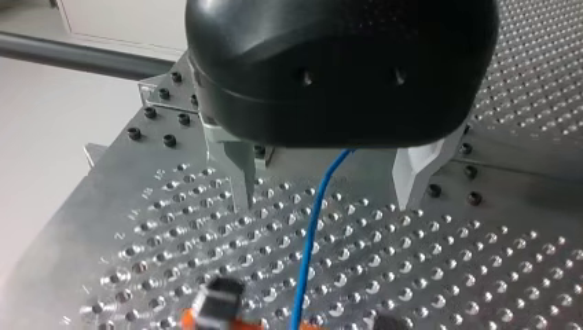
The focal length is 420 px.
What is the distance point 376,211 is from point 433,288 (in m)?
0.07

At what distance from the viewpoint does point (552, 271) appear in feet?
0.91

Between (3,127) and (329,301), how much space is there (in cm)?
153.6

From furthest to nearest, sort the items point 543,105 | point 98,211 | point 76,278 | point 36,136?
point 36,136, point 543,105, point 98,211, point 76,278

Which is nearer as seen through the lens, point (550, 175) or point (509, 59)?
point (550, 175)

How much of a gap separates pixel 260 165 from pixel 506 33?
0.41 meters

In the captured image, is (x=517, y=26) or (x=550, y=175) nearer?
(x=550, y=175)

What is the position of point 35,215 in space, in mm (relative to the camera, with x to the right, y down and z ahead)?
(-727, 104, 1167)

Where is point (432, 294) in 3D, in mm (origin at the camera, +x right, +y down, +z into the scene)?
(83, 71, 256)

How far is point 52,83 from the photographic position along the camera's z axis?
1572mm

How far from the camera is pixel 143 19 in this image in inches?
65.00

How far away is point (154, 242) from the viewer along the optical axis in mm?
270

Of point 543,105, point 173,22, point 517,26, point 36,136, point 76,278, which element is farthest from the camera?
point 173,22

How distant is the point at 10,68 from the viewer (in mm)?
1623

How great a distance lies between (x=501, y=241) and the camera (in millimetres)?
292

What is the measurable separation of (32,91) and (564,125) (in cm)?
168.3

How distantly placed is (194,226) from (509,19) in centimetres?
52.7

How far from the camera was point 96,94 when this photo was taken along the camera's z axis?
1.54 meters

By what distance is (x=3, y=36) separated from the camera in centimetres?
47.8

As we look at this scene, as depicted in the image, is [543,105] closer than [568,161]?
No

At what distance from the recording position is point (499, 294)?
0.26 metres

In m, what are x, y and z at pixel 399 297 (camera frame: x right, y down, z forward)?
(0.062, 0.072, 0.253)

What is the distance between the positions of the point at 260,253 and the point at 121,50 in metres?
1.70
